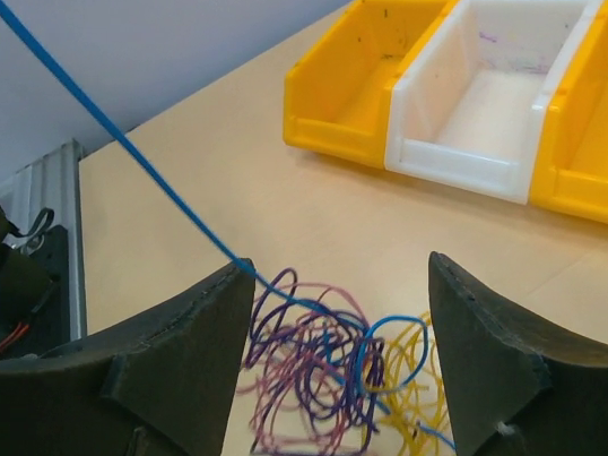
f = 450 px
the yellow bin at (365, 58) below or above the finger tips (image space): Above.
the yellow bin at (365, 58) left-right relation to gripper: Right.
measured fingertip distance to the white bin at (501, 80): 13.9 in.
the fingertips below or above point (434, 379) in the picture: Above.
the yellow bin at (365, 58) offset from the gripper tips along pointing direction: 14.3 in.
